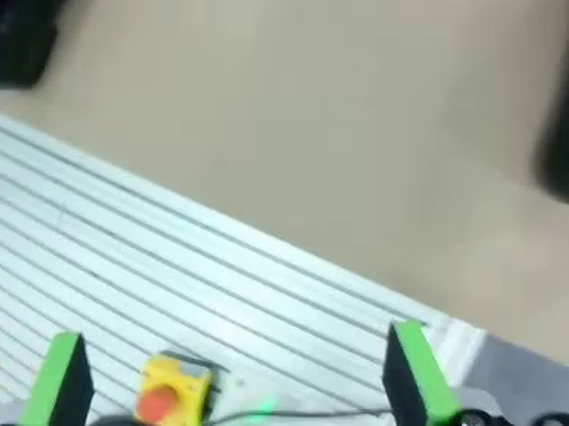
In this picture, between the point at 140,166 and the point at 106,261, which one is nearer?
the point at 140,166

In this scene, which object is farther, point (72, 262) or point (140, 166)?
point (72, 262)

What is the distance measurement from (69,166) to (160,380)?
298mm

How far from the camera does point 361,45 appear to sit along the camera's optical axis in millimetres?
461

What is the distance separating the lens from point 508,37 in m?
0.432

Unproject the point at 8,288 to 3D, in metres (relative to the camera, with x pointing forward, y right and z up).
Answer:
(0.723, -0.390, -0.113)

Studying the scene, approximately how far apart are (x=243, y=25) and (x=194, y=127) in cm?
10.4

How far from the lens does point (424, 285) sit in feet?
1.534

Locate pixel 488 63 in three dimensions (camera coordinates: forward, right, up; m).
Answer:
(0.438, 0.174, 0.123)

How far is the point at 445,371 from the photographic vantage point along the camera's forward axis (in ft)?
1.962

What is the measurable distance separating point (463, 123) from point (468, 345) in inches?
10.61

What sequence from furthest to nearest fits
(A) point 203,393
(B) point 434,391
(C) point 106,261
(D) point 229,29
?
(C) point 106,261
(A) point 203,393
(D) point 229,29
(B) point 434,391

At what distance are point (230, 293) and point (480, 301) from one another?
0.980 ft

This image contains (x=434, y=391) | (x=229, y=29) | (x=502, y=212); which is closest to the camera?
(x=434, y=391)

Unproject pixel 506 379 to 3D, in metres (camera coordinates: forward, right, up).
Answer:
(1.309, 0.571, -0.425)

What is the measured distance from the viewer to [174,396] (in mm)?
593

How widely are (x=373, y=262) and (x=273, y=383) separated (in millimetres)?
244

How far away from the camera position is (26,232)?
0.708 m

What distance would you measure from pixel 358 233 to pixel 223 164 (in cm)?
13.5

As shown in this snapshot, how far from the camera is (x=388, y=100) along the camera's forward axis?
1.511 ft

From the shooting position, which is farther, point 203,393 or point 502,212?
point 203,393

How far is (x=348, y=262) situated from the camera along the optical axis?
48.1 centimetres

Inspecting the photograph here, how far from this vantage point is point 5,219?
0.717 m
